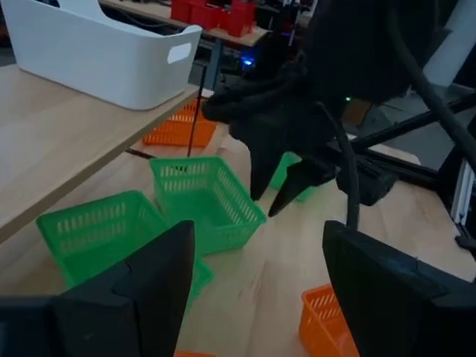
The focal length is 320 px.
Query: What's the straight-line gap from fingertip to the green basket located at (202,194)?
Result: 403 mm
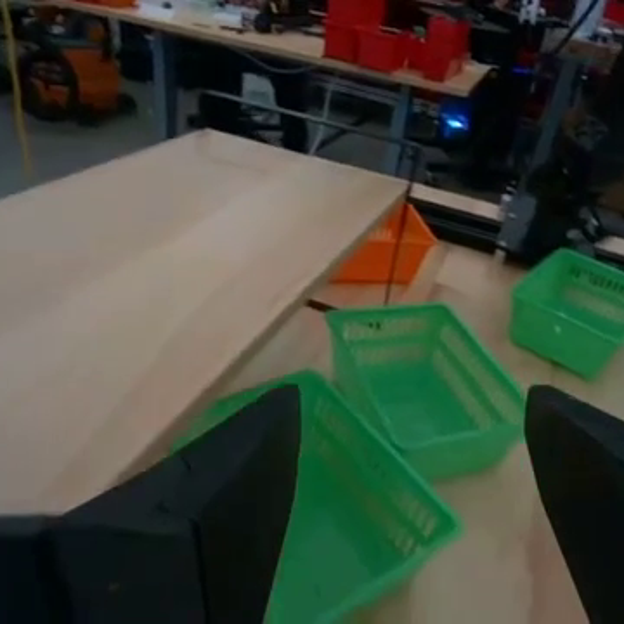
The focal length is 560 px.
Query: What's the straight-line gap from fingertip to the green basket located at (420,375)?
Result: 393 mm
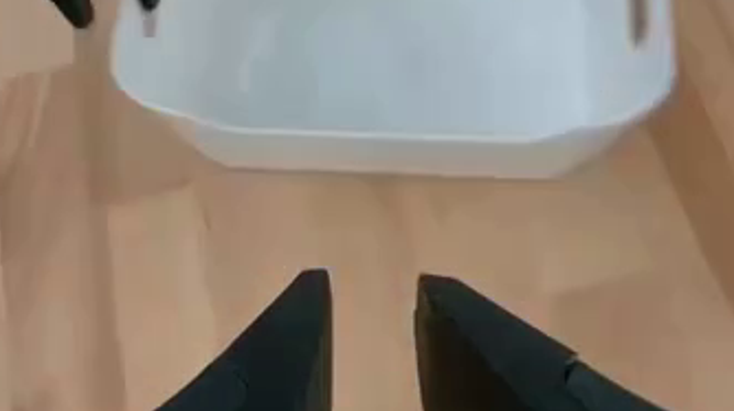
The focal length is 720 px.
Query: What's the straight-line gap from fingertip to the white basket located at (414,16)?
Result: 252 mm
